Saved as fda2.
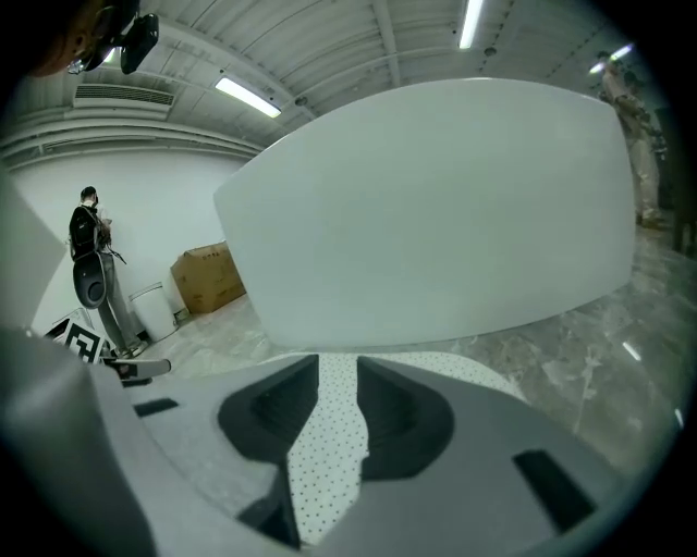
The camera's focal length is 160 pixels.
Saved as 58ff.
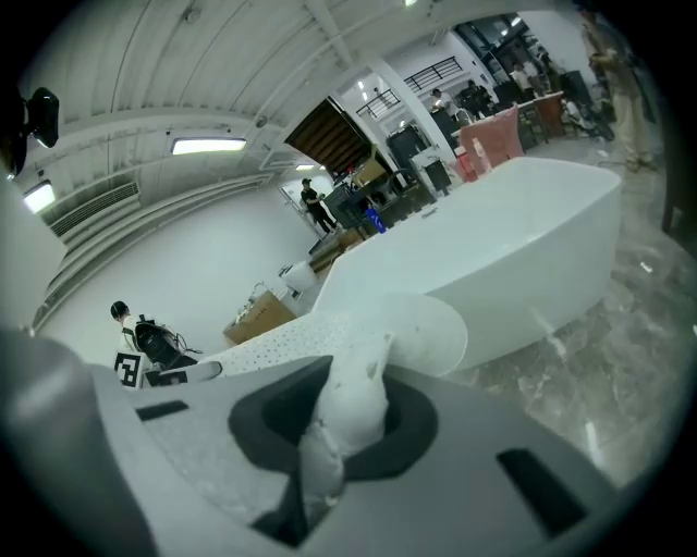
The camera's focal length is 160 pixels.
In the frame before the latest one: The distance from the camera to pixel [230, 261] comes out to 1570 millimetres.
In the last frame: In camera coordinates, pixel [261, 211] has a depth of 3327 millimetres.
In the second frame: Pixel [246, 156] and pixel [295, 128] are 1118 millimetres apart.
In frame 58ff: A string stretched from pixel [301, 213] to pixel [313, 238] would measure 784 millimetres.
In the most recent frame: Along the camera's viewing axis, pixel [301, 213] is 4314 millimetres out.
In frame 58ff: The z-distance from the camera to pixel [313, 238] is 4429 millimetres.
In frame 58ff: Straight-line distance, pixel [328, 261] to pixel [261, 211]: 1894 millimetres.
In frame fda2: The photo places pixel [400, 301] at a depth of 342 millimetres.
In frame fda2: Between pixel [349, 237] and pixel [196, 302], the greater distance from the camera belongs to pixel [196, 302].
